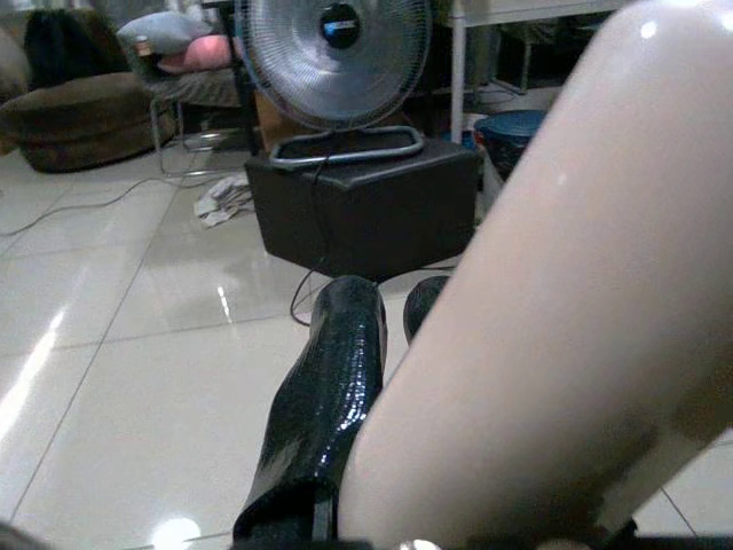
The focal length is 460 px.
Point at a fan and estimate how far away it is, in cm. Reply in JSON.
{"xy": [337, 63], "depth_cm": 100.4}
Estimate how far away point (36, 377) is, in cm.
99.7
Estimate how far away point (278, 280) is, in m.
1.19
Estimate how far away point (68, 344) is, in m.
1.07
